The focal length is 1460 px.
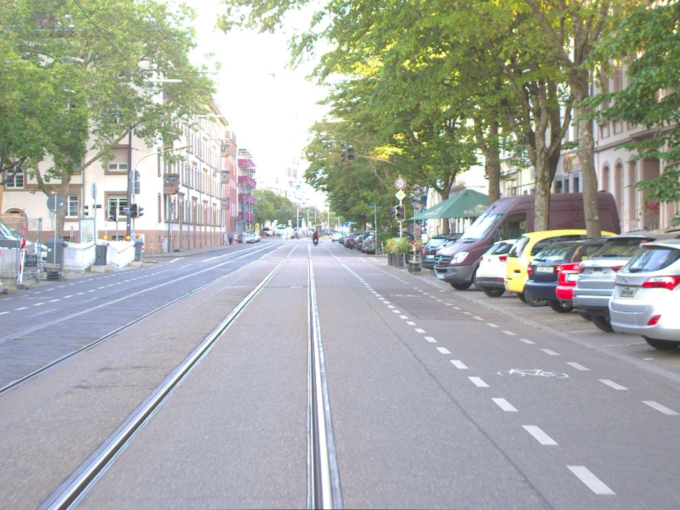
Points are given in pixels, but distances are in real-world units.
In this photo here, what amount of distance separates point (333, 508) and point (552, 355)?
11.1 metres

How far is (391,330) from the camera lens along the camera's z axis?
23.3m

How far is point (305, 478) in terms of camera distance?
901cm

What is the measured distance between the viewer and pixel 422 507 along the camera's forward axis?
26.9 ft

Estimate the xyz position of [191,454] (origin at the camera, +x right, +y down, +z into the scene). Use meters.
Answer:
(-1.02, 1.37, 10.07)

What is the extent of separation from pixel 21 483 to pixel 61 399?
14.9 ft

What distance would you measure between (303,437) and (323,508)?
2738 millimetres

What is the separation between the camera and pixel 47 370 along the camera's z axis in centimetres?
1653

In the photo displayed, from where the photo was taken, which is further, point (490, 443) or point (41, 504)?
point (490, 443)

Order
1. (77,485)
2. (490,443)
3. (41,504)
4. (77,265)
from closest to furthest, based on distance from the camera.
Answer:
(41,504)
(77,485)
(490,443)
(77,265)

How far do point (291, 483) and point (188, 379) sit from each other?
6.43 meters

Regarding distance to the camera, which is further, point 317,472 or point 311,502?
point 317,472

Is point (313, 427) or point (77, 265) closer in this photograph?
point (313, 427)

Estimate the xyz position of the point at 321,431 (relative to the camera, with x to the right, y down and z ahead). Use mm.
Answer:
(-148, 1359, 11325)

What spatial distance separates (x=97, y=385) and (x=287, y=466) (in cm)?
562

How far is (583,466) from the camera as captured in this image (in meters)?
9.92

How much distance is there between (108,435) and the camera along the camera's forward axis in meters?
11.0

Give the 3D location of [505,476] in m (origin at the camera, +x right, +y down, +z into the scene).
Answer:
(1.07, 1.42, 9.43)

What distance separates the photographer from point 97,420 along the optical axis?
468 inches

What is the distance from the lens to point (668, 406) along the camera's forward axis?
1351cm

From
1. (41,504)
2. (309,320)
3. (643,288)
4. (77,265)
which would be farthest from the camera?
(77,265)

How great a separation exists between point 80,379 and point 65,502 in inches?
286

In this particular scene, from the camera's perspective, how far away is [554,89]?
3714 cm
